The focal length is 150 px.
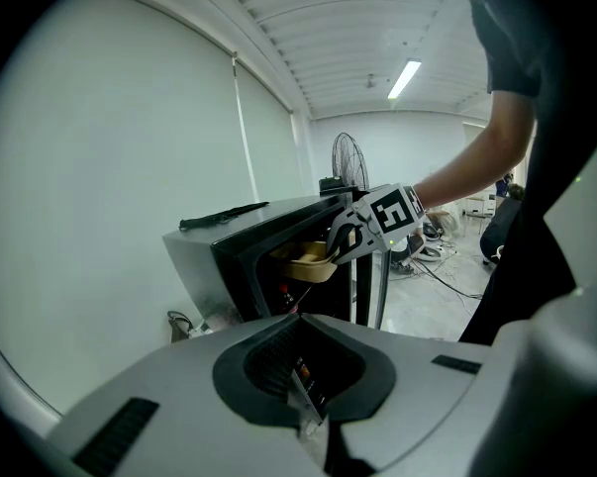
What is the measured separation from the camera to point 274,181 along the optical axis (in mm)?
1753

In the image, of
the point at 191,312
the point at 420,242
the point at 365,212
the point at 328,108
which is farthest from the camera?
the point at 328,108

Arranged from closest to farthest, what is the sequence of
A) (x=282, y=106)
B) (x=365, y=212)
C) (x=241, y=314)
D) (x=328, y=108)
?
(x=241, y=314), (x=365, y=212), (x=282, y=106), (x=328, y=108)

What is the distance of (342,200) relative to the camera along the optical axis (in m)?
0.353

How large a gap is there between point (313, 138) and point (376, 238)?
398.0 centimetres

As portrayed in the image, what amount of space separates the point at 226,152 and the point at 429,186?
1.245 metres

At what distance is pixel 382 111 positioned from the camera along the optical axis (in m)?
2.608

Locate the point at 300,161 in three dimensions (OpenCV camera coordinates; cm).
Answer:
(4.1, -153.9, 279.7)

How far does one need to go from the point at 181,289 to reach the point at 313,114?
4202 millimetres

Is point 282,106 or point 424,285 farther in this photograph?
point 282,106

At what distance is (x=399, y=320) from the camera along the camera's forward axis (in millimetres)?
1017

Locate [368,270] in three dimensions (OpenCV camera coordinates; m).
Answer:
(0.217, 0.099, 0.431)

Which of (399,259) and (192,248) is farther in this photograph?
(399,259)

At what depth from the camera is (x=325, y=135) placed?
3.229 metres

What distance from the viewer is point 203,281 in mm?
171

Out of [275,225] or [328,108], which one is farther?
[328,108]

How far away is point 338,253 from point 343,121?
4.048 meters

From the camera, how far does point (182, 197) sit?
27.21 inches

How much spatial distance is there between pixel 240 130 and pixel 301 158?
185.6 centimetres

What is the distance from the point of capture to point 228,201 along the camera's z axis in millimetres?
1032

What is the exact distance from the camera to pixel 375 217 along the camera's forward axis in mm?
219

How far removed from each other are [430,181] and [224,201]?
1.117m

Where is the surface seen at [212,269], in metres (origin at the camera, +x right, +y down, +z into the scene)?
(-0.083, 0.030, 0.130)
